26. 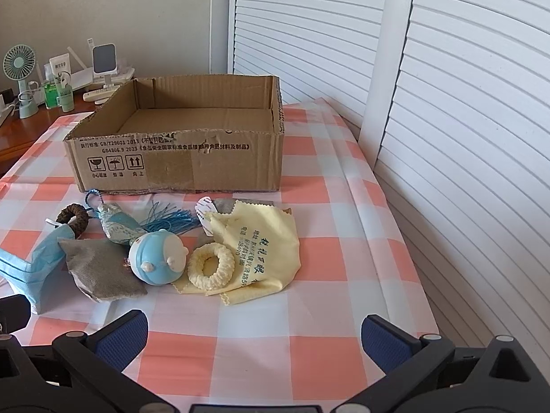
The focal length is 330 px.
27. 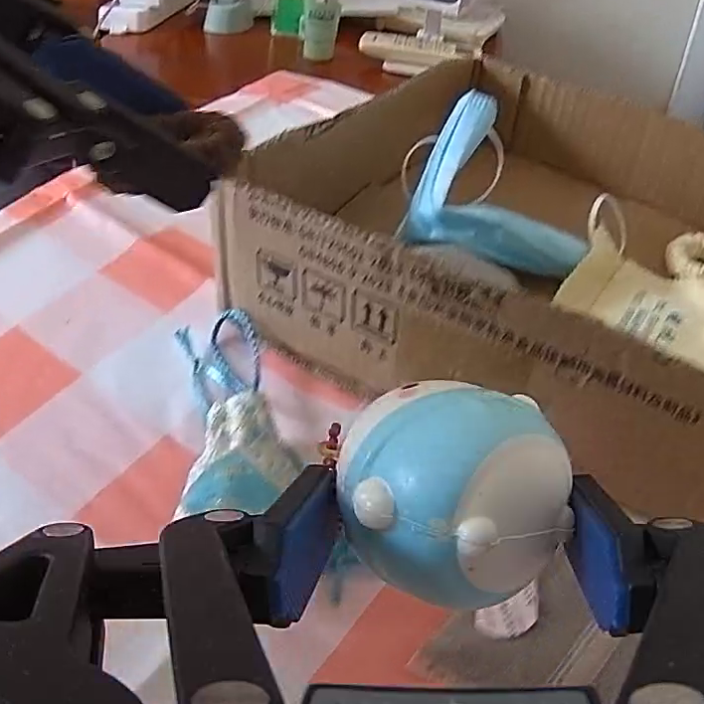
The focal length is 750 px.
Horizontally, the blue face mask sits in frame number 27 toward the right.
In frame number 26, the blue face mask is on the left.
